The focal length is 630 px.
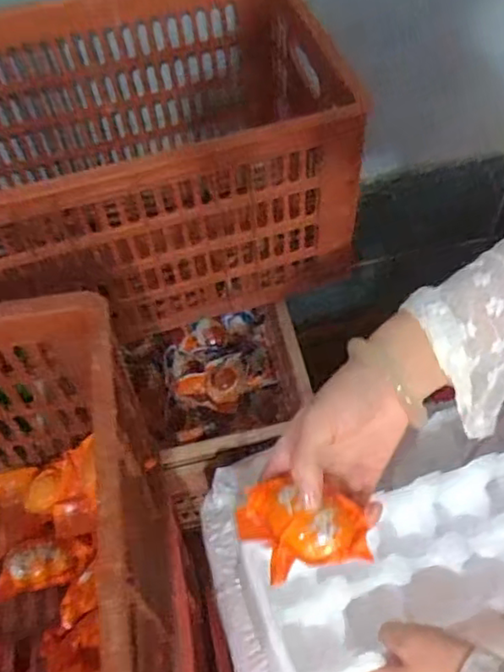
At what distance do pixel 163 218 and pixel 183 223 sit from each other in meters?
0.02

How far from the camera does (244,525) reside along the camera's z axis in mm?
397

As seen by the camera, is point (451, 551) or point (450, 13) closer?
point (451, 551)

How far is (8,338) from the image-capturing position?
0.49 m

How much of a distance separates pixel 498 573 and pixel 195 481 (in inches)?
14.77

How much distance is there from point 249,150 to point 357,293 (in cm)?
75.8

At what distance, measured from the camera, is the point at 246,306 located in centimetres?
79.9

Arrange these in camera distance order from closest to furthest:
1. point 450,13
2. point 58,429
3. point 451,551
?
point 451,551 → point 58,429 → point 450,13

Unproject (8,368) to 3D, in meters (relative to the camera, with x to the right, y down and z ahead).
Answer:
(-0.197, 0.029, 0.524)

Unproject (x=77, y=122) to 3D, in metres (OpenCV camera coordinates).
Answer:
(-0.224, -0.272, 0.853)

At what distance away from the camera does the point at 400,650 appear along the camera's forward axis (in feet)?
1.40

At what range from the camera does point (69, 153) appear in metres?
0.89

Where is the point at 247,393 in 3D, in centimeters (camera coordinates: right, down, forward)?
(-0.5, 7.9, 83.1)

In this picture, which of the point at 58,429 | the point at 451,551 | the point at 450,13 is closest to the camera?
the point at 451,551

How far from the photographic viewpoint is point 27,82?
0.79 metres

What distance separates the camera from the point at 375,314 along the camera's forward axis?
4.462 ft

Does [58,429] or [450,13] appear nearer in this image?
[58,429]

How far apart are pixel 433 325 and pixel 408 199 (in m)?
0.80

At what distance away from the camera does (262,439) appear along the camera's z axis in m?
0.69

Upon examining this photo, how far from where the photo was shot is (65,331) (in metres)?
0.49

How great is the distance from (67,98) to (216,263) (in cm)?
30.6

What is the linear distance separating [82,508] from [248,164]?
35.6 centimetres
